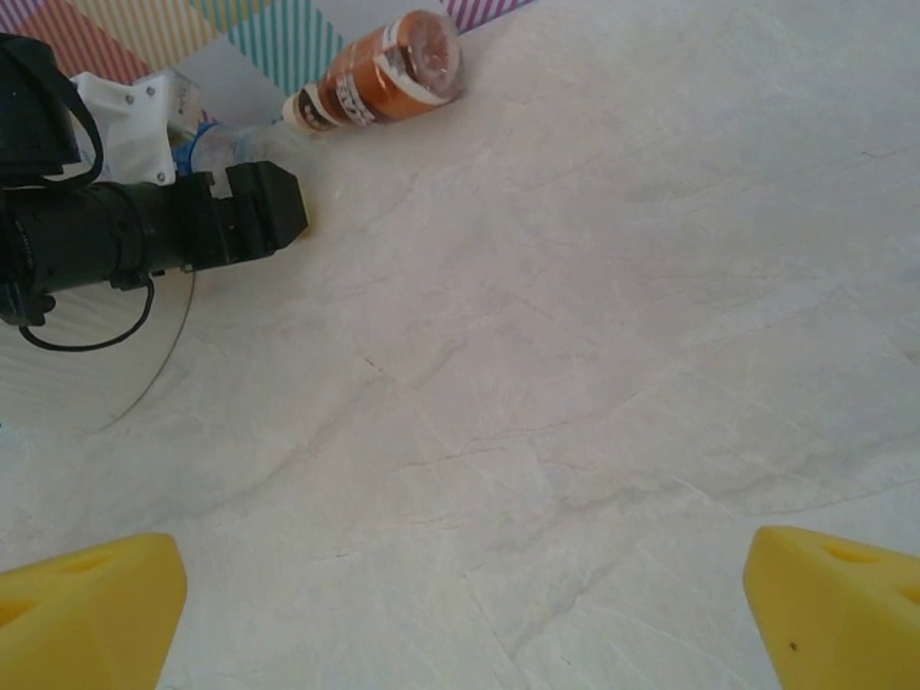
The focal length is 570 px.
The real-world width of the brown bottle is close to 0.056 meters.
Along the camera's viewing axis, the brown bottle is 0.357 meters out.
